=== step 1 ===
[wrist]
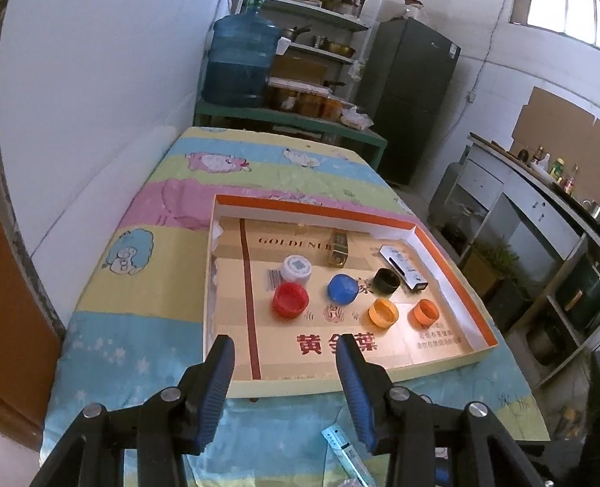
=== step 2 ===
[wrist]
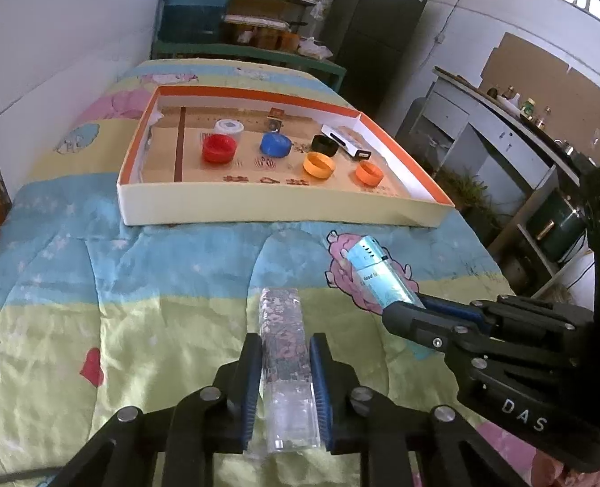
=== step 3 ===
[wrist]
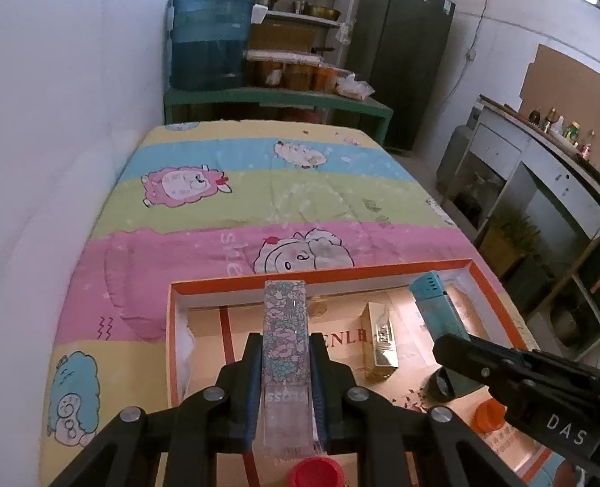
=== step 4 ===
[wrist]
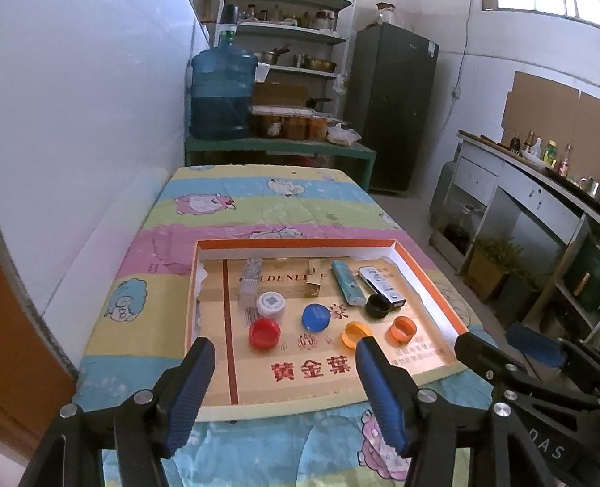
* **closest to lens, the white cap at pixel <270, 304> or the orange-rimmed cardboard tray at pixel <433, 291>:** white cap
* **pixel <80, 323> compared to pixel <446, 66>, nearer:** pixel <80, 323>
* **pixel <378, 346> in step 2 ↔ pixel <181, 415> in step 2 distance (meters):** 0.12
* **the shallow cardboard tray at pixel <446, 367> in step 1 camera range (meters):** 0.21
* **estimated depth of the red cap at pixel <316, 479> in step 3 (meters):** 0.11
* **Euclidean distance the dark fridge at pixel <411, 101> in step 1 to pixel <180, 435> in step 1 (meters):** 2.37
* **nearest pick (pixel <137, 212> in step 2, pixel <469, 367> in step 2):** pixel <469, 367> in step 2
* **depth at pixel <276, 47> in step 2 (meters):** 0.96
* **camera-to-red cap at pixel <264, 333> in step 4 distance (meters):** 0.25
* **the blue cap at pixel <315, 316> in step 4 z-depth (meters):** 0.28
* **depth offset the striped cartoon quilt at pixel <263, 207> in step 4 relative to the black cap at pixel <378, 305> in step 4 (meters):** 0.21
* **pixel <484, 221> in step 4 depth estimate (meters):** 1.21
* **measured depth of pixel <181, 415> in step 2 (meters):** 0.06
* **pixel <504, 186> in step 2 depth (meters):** 1.22
